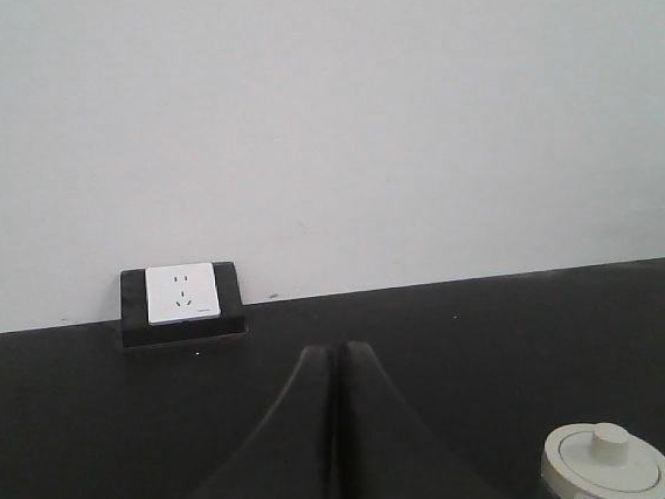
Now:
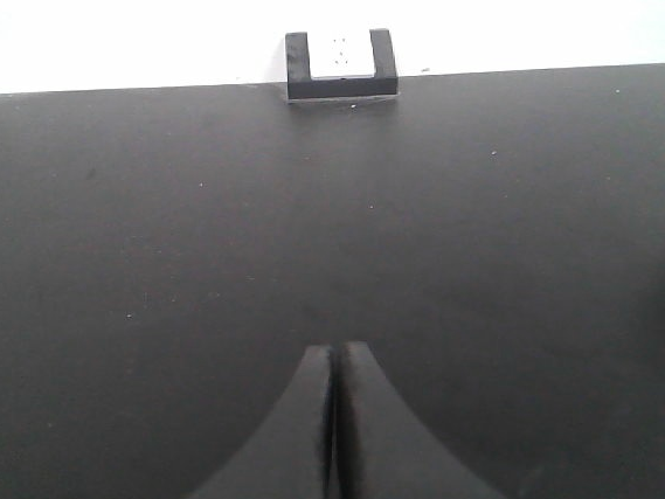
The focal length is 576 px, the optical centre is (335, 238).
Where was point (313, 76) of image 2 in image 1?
[152, 321]
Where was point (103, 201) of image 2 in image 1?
out of view
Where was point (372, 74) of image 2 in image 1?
[217, 314]
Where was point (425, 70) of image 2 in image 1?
[274, 296]
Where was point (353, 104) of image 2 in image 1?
[197, 351]
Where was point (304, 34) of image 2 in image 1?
[142, 272]
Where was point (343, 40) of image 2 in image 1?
[184, 278]
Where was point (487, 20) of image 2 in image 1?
[329, 248]
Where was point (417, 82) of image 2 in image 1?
[265, 311]
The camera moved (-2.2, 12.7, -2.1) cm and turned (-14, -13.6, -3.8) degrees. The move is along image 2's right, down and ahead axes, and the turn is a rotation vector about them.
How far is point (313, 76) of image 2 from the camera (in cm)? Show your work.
Same point in image 1: (152, 321)
Lens distortion: small
With the camera's turn undone = (152, 321) rotated by (14, 13.6, 3.8) degrees = (295, 171)
Parallax in y = 171 − 76 = 95 px
Pixels from centre = 171 − 238 = -67 px
Depth = (focal length × move down − pixels from centre × move ahead) / parallax = (576 × 12.7 − (-67) × (-2.1)) / 95 = (7315.2 − 140.7) / 95 = 7174.5 / 95 = 75.5 cm
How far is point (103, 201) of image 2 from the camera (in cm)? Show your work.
Same point in image 1: out of view, so can't triangulate
Depth by eye ≈ 52.4 cm
